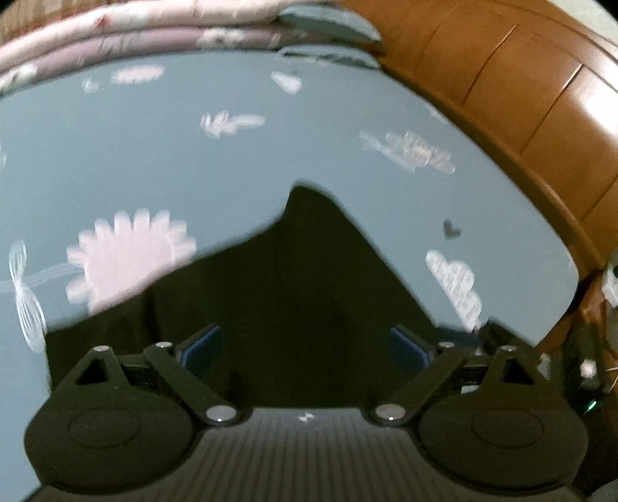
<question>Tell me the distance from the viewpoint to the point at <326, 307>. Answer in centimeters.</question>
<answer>26.3</answer>
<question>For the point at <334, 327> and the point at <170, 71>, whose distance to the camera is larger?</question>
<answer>point at <170, 71></answer>
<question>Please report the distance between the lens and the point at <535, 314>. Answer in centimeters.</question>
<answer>34.4</answer>
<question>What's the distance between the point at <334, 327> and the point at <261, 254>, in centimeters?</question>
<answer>9.9</answer>
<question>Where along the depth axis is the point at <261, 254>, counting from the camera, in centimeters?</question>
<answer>27.7</answer>
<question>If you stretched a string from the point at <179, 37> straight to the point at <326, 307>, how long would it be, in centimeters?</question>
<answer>96.6</answer>
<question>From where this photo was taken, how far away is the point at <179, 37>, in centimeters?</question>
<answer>65.4</answer>
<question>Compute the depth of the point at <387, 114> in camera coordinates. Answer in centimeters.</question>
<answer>64.1</answer>
